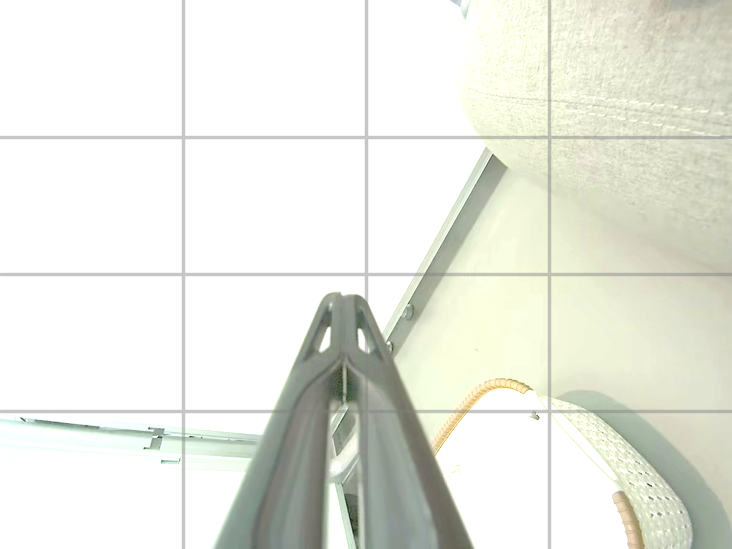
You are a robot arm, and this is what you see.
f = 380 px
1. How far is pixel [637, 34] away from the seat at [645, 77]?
about 2.0 cm
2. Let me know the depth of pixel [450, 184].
about 68.8 cm
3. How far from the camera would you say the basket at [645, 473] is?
about 35.4 cm
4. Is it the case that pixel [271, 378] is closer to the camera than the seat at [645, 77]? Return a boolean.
false
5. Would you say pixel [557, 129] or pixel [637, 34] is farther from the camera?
pixel [557, 129]
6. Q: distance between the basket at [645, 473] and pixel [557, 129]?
about 32.4 cm
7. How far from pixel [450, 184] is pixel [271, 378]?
about 54.5 cm
